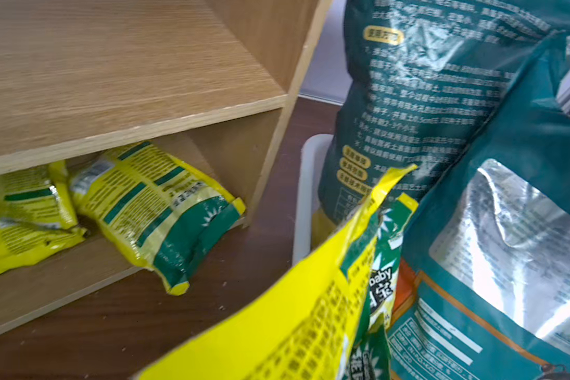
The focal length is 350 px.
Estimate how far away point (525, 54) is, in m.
0.25
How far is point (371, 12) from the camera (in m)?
0.25
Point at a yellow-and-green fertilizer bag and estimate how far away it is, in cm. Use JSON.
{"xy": [161, 209], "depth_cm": 30.8}
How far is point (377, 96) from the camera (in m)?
0.26
